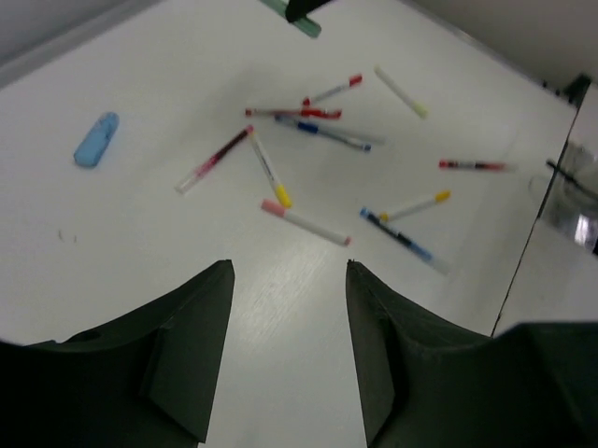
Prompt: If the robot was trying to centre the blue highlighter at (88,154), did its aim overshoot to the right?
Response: yes

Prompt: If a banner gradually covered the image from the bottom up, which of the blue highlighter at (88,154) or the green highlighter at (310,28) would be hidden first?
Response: the blue highlighter

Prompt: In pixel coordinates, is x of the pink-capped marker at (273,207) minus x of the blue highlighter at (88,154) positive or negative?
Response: positive

